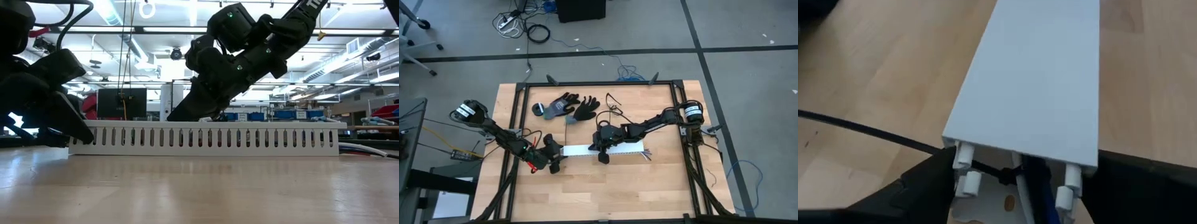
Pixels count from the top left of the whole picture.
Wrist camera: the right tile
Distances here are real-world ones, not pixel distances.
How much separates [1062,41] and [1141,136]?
74mm

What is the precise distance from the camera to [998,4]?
0.427 ft

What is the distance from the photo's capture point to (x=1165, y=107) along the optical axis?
0.505ft

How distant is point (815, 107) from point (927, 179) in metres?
0.13

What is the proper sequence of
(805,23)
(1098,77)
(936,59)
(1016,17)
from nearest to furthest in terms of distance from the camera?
(1098,77) → (1016,17) → (936,59) → (805,23)

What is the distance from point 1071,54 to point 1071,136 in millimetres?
40

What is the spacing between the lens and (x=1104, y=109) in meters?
0.15

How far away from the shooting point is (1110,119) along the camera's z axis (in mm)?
150

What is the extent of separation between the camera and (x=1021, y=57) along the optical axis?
109mm

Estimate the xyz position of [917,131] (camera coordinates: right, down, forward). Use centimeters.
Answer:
(-4.6, 1.1, 14.7)

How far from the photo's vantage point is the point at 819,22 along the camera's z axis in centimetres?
21.2

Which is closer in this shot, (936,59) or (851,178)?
(851,178)

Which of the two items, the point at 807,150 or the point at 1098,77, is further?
the point at 807,150

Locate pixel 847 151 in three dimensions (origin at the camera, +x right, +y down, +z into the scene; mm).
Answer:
(-84, 22, 141)

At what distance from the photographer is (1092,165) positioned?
3.19 inches

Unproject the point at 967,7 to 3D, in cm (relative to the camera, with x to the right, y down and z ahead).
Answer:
(-2.5, -8.9, 21.9)

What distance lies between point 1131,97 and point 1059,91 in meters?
0.09

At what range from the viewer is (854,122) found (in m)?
0.15

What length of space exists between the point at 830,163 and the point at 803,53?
0.10 m

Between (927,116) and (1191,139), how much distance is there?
149 millimetres

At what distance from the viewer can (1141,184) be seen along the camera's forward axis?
7.0 cm

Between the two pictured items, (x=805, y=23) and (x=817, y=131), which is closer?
(x=817, y=131)

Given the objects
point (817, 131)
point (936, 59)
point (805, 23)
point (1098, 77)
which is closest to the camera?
point (1098, 77)
